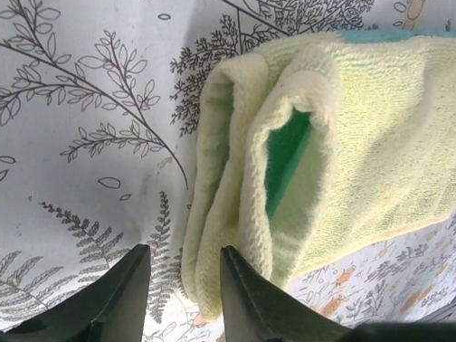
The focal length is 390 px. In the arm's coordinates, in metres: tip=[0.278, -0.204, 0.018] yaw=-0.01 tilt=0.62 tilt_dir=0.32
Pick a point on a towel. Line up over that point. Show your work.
Towel: pixel (356, 117)
Spot straight below the gripper: (165, 232)
Gap right in the picture ≈ 0.077 m
Gap up in the picture ≈ 0.039 m
Picture right, in the arm's axes = (cos(yaw), sin(yaw)) = (cos(-0.01), sin(-0.01)) = (1.000, -0.010)
Picture up, in the arm's axes = (-sin(yaw), cos(yaw)) = (0.010, 1.000)
Move = gap right × picture right + gap up × picture up = 0.077 × (1.000, -0.010) + 0.039 × (0.010, 1.000) = (0.077, 0.038) m
Target = tip + move = (0.278, -0.204) + (0.077, 0.038) = (0.355, -0.166) m
Length of the move = √(0.077² + 0.038²) = 0.086 m
Lined up before moving (within 0.02 m)? 0.086 ≥ 0.02, so no
